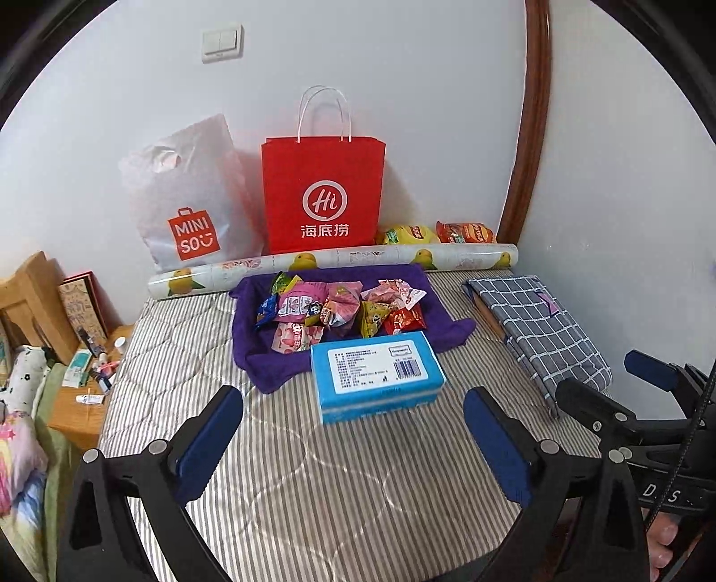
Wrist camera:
What's the camera depth reading for point (294, 261)? In cm, please. Answer: Roughly 50.0 cm.
What's the camera depth reading for point (341, 381)? In cm, please. Answer: Roughly 30.7 cm.
What's the camera depth reading for point (165, 355)? In cm, please. Answer: Roughly 37.6 cm.
What's the camera depth reading for point (185, 332)? In cm, please. Answer: Roughly 42.1 cm.
What's the camera depth reading for point (407, 370)? In cm, please. Answer: Roughly 32.4 cm.
What's the camera depth reading for point (540, 241)? In cm, please. Answer: Roughly 64.6 cm.
Tell me how far into the scene point (373, 153) sits, measured from the camera. In cm, please. Answer: I'd say 44.5 cm.
